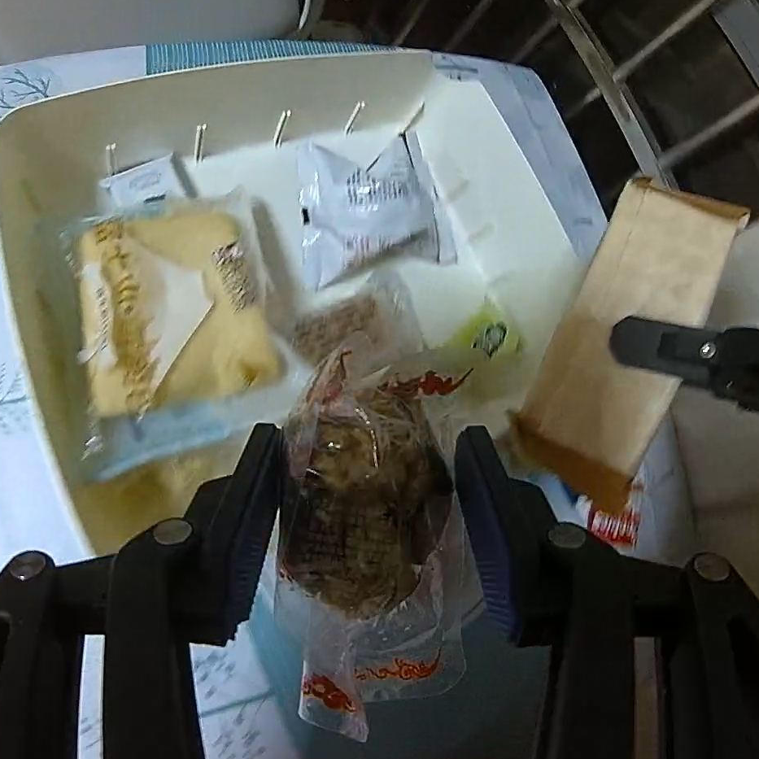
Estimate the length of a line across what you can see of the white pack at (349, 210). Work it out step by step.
True span ~ 8.7 cm
Opposite edges: (301, 218), (434, 197)
Span in pixels = sqrt((434 - 301)**2 + (218 - 197)**2) = 135 px
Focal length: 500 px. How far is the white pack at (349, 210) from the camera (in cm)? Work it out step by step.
Depth = focal length * true span / span in pixels = 500 * 8.7 / 135 = 32.2 cm
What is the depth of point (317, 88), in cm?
30.5
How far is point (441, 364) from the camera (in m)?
0.332
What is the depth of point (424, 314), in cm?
35.1
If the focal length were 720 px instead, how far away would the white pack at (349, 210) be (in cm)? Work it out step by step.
Depth = focal length * true span / span in pixels = 720 * 8.7 / 135 = 46.4 cm
